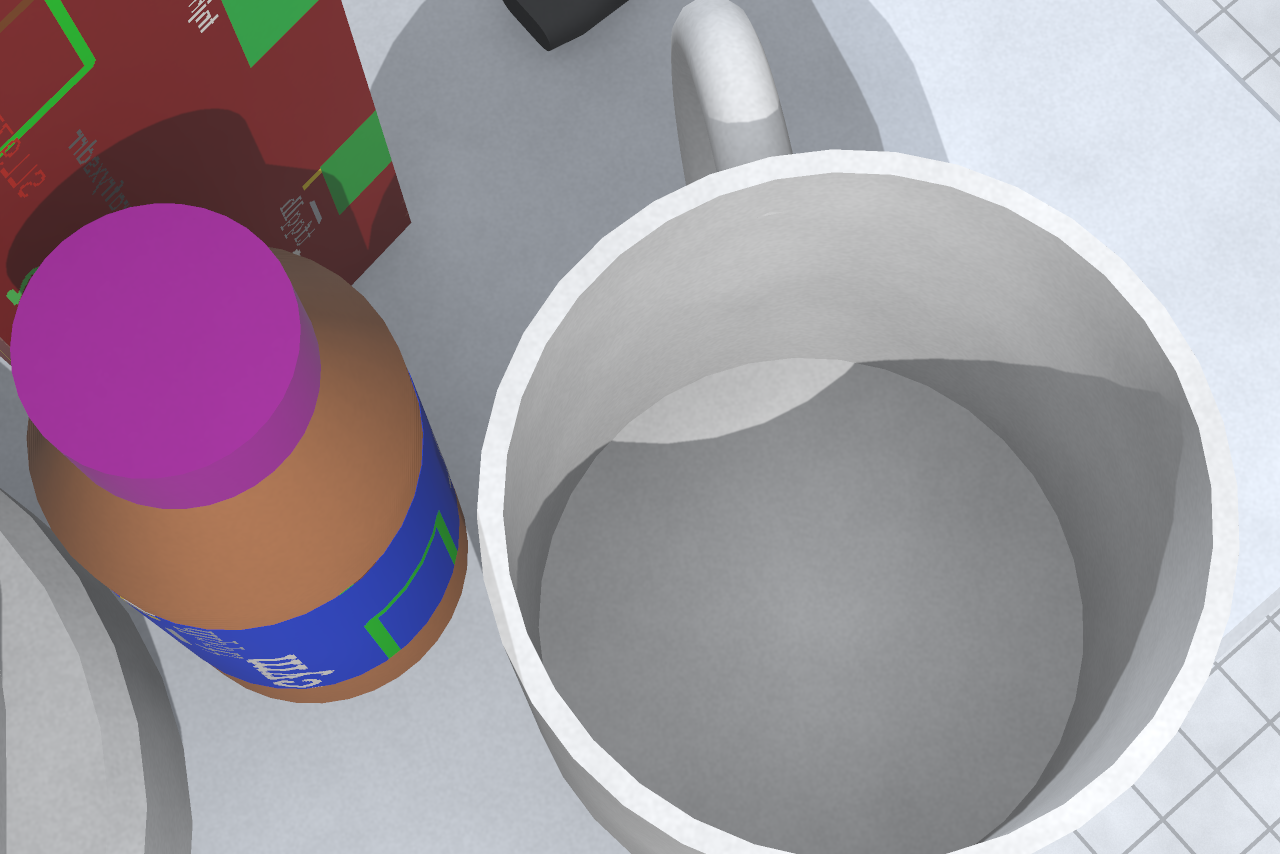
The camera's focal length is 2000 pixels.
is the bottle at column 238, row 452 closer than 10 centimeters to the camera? No
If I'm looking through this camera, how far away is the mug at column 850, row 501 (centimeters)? 30.3 centimeters
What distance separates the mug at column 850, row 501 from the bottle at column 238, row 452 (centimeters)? 12.3 centimeters
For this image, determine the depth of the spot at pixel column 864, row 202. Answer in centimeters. 24.9 centimeters
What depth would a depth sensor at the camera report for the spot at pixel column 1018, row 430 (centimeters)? 29.7 centimeters
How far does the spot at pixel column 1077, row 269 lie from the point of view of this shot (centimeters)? 24.0 centimeters
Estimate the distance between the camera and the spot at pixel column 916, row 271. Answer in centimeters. 26.8 centimeters
